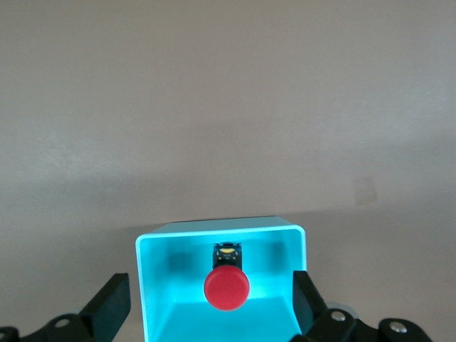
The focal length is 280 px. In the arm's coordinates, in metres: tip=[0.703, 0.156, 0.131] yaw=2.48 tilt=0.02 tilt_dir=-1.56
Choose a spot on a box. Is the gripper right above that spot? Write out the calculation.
Box: pixel (151, 284)
Where the gripper would land: (222, 224)
Offset right in the image ≈ -0.064 m
Offset up in the image ≈ -0.043 m
Image right, in the arm's axes = (cos(yaw), sin(yaw)) = (cos(2.48), sin(2.48)) = (-0.789, 0.614)
Image up, in the arm's axes = (-sin(yaw), cos(yaw)) = (-0.614, -0.789)
Move = offset right * image right + offset up * image up = -0.064 * (-0.789, 0.614) + (-0.043) * (-0.614, -0.789) = (0.077, -0.005) m
Target = tip + move = (0.703, 0.156) + (0.077, -0.005) = (0.780, 0.151) m
Length of the move = sqrt(0.077^2 + (-0.005)^2) = 0.077 m
Lined up (within 0.02 m)? 0.077 >= 0.02, so no
